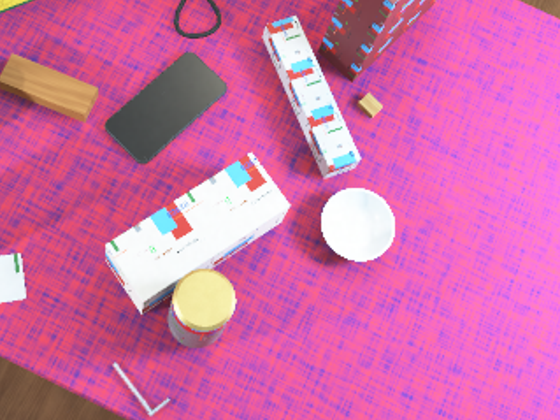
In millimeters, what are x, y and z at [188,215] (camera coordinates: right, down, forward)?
(-103, 6, 1167)

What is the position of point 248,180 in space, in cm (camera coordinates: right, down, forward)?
(-3.7, -3.4, 118.9)

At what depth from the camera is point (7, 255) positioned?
1.20 m

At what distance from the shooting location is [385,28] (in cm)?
120.1

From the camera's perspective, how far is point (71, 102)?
1234 millimetres

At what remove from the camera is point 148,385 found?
1181 mm

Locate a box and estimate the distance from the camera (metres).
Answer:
(311, 97), 1.269 metres

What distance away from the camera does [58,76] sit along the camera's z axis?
1.24 metres

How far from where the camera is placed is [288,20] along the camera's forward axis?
1.29 meters

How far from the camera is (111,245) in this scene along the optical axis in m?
1.15

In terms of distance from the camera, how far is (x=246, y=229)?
1173 millimetres
